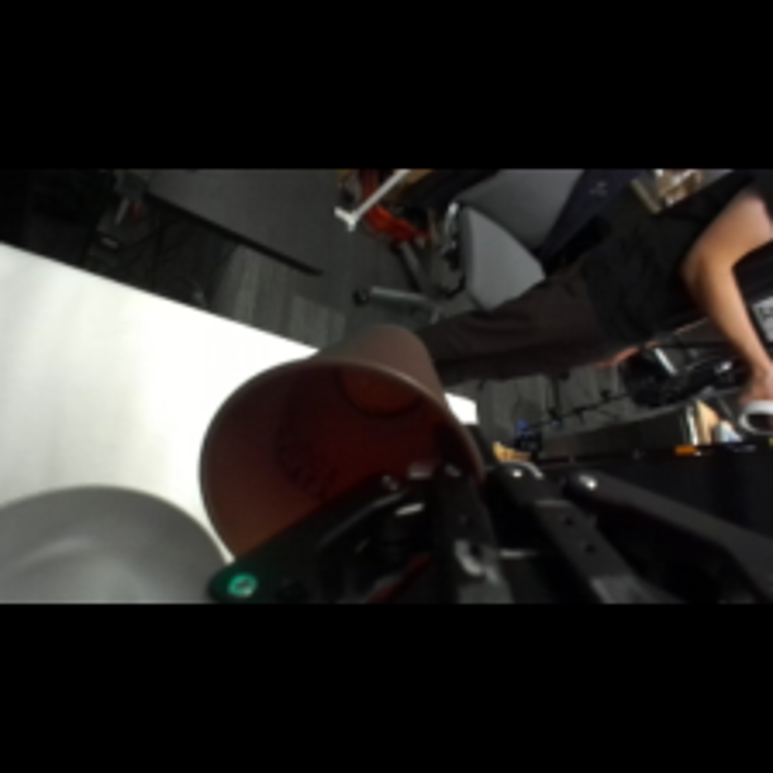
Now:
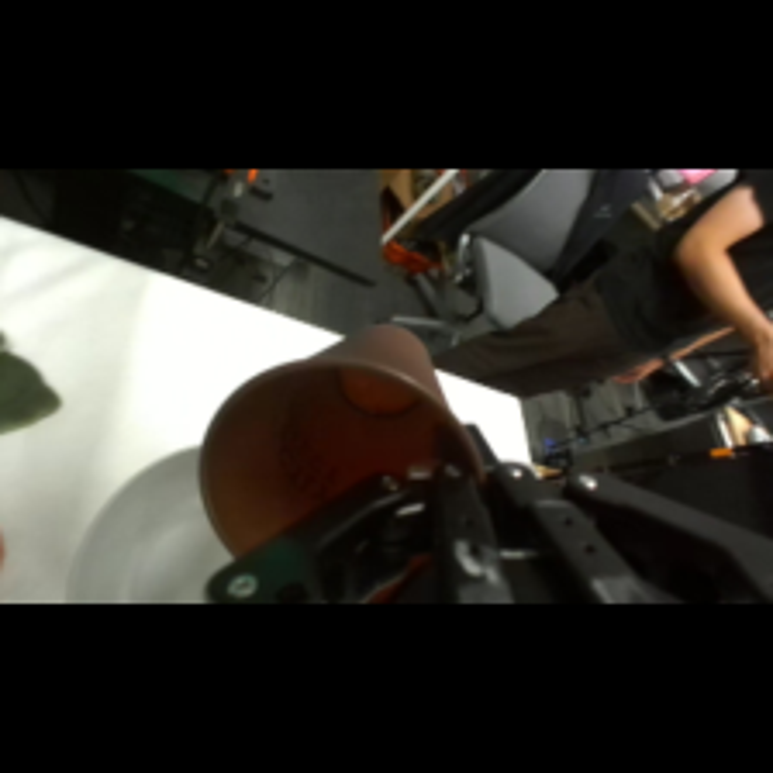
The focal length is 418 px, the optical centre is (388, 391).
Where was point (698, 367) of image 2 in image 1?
[676, 355]
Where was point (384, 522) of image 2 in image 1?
on the gripper
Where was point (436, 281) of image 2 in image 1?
[422, 251]
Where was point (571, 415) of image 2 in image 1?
[546, 398]
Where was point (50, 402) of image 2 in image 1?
out of view
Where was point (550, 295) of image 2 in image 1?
[536, 275]
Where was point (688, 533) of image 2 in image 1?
on the gripper
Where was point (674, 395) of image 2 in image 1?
[650, 381]
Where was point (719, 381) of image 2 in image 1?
[695, 369]
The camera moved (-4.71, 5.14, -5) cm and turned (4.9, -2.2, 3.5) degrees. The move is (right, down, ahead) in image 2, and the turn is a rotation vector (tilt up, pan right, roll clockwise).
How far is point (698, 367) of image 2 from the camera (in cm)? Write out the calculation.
In image 1: (676, 355)
Lens distortion: small
Corrected for the turn = (676, 355) rotated by (-4.9, 2.2, -3.5) degrees = (697, 372)
Parallax in y = 372 - 367 = 5 px, too small to triangulate
Depth: about 386.1 cm
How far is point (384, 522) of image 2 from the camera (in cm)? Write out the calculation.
In image 1: it moves with the camera, so can't triangulate
Depth: about 10.6 cm
